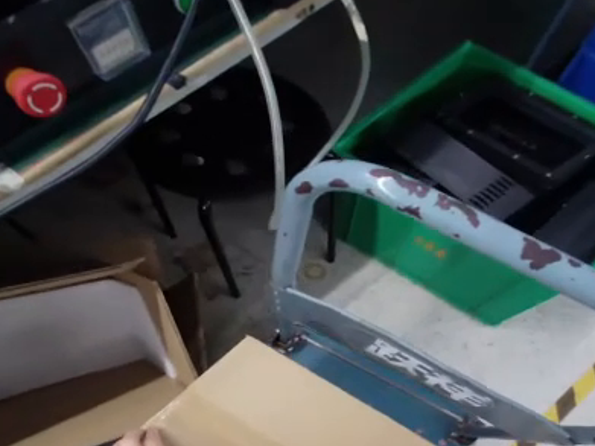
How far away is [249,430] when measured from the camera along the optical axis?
0.49m

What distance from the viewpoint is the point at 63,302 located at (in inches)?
35.61

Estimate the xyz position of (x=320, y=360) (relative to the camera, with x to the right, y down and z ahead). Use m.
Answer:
(0.040, 0.331, 0.874)

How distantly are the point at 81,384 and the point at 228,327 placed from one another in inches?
13.80

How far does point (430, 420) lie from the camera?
0.79 m

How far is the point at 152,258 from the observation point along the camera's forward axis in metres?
0.99

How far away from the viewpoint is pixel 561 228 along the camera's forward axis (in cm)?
87.1

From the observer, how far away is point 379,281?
1.18 m

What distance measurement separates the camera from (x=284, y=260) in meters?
0.51

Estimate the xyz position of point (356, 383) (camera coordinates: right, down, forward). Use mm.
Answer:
(112, 390, 862)

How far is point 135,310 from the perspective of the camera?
0.96 meters

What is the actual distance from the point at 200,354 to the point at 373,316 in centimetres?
51.2

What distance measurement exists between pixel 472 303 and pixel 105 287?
0.80 m

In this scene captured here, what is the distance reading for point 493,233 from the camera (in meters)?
0.32

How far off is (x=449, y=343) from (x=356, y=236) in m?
0.41

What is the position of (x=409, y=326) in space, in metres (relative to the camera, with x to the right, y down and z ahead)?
(0.272, 0.316, 1.142)
